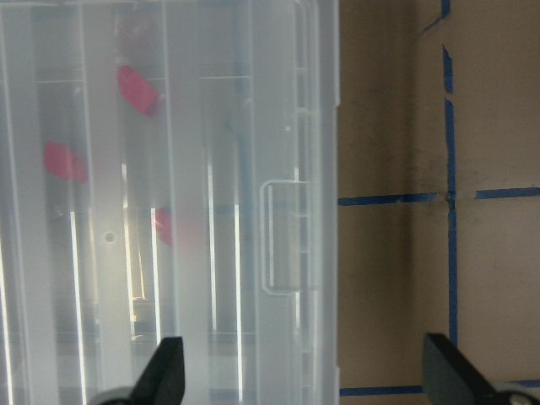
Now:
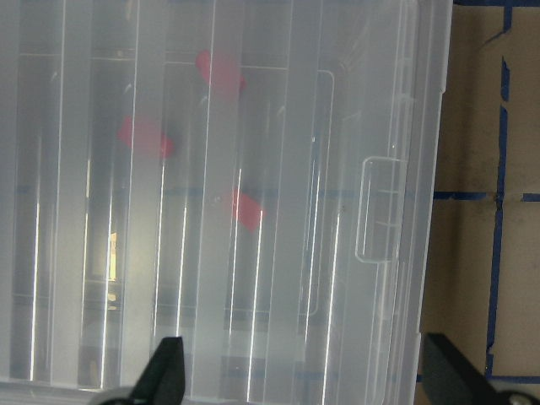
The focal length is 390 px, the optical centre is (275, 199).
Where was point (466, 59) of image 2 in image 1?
[403, 51]
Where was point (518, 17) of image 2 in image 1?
[457, 1]
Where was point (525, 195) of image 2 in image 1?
[478, 192]
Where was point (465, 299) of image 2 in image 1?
[422, 306]
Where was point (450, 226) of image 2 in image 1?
[399, 231]
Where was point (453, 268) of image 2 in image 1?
[407, 275]
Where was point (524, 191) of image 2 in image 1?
[477, 189]
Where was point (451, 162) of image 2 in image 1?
[396, 163]
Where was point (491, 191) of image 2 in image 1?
[442, 191]
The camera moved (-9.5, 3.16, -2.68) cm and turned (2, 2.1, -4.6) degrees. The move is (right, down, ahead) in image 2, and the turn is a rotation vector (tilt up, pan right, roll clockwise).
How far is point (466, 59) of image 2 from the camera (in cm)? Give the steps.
Match in image 1: (403, 51)
Lens distortion: small
With the camera's turn undone = (403, 51) rotated by (-2, -2.1, 4.6) degrees = (397, 78)
Disparity in x = 397 - 466 = -69 px
Pixels from centre = 397 - 275 = 122 px
Depth = (focal length * move right - pixels from centre * move ahead) / disparity = (390 * (-9.5) - 122 * (-2.68)) / (-69) = (-3705 - (-326.96)) / (-69) = -3378.04 / (-69) = 49.0 cm
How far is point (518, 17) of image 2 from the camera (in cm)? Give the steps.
Match in image 1: (457, 1)
Lens distortion: small
With the camera's turn undone = (457, 1) rotated by (-2, -2.1, 4.6) degrees = (451, 35)
Disparity in x = 451 - 518 = -67 px
Pixels from centre = 451 - 275 = 176 px
Depth = (focal length * move right - pixels from centre * move ahead) / disparity = (390 * (-9.5) - 176 * (-2.68)) / (-67) = (-3705 - (-471.68)) / (-67) = -3233.32 / (-67) = 48.3 cm
